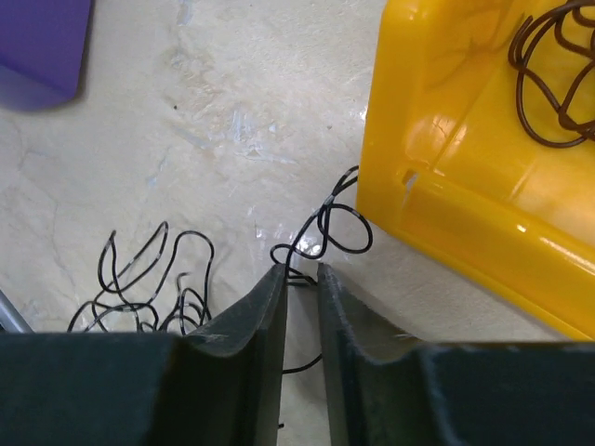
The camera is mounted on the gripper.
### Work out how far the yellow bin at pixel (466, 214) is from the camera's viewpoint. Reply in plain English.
The estimated depth of the yellow bin at pixel (466, 214) from the camera is 9.4 cm.

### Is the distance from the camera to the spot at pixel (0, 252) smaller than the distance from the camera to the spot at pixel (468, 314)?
no

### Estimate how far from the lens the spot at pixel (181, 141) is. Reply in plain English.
From the lens, the spot at pixel (181, 141) is about 18.4 cm away.

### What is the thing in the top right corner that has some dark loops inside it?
A yellow bin

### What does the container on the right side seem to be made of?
It seems to be made of plastic.

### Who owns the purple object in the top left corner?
Can't tell from the photo

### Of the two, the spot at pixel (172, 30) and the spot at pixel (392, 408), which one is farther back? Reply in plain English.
In terms of distance to the camera, between the spot at pixel (172, 30) and the spot at pixel (392, 408) the larger belongs to the spot at pixel (172, 30).

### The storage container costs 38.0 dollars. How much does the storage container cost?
The storage container costs 38.0 dollars.

